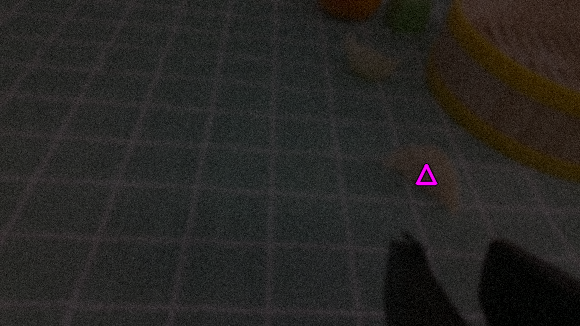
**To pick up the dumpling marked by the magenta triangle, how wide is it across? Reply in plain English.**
2.9cm wide.

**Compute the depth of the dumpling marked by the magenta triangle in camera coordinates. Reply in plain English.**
Roughly 27.5cm.

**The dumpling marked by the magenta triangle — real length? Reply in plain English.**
5.2cm end to end.

